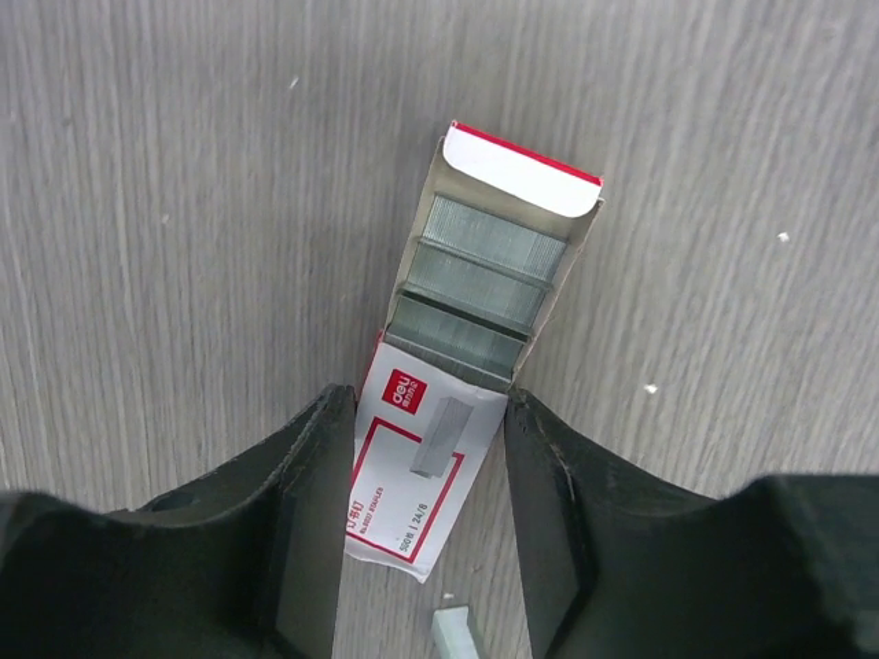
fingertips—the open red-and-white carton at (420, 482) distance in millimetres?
23 mm.
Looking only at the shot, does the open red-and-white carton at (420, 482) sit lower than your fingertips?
Yes.
